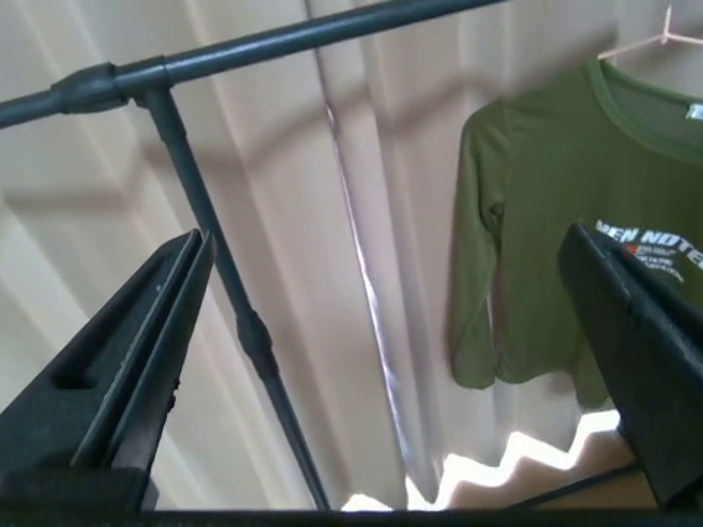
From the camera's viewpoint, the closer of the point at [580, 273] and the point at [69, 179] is the point at [580, 273].
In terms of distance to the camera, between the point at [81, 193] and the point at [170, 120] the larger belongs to the point at [81, 193].
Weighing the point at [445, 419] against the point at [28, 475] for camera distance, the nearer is the point at [28, 475].
